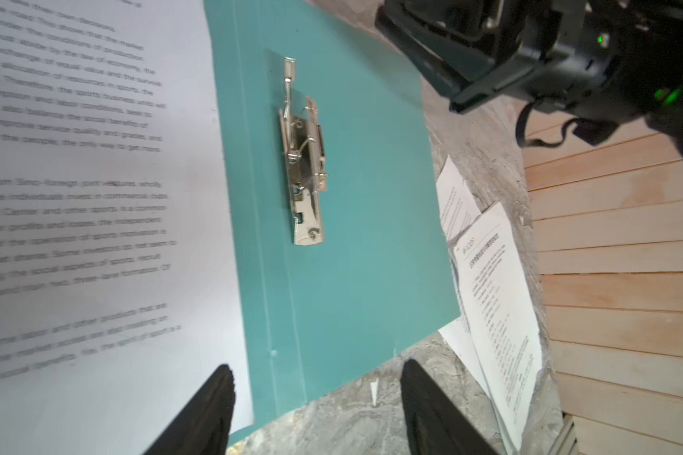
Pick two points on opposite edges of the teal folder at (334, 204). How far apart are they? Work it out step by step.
Actual size ≈ 31.4 cm
Opposite edges: (321, 11), (346, 382)
Size in pixels = √((346 − 321)² + (382 − 11)²) = 372 px
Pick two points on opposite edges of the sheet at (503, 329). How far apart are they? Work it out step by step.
Actual size ≈ 30.7 cm
Opposite edges: (475, 221), (526, 416)
Size in pixels = √((526 − 475)² + (416 − 221)²) = 202 px
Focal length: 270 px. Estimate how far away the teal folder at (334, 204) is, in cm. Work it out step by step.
Depth = focal length × actual size ÷ size in pixels = 270 × 31.4 ÷ 372 = 22.8 cm
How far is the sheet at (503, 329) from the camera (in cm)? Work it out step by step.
Depth = focal length × actual size ÷ size in pixels = 270 × 30.7 ÷ 202 = 41.0 cm
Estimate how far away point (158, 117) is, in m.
0.158
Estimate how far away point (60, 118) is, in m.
0.132
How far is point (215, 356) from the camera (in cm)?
16.0
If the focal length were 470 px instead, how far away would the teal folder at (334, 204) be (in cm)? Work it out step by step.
Depth = focal length × actual size ÷ size in pixels = 470 × 31.4 ÷ 372 = 39.7 cm
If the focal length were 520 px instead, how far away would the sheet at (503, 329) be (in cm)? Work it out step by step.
Depth = focal length × actual size ÷ size in pixels = 520 × 30.7 ÷ 202 = 79.0 cm
